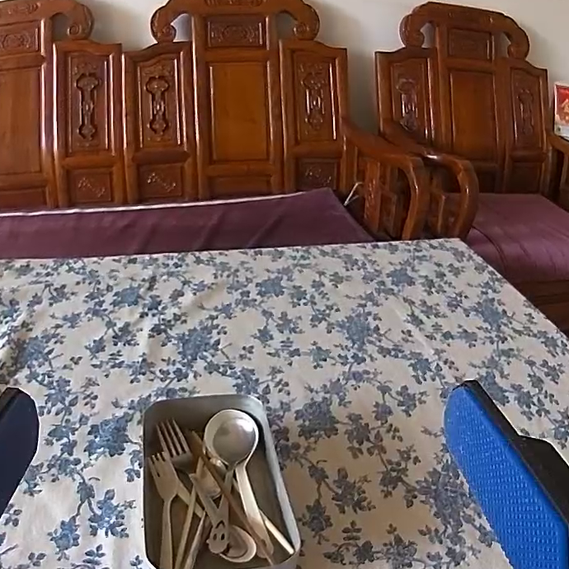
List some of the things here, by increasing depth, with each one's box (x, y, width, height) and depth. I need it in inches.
- silver spoon: [190, 473, 67, 91], 15.1 in
- silver spoon: [203, 409, 57, 137], 19.6 in

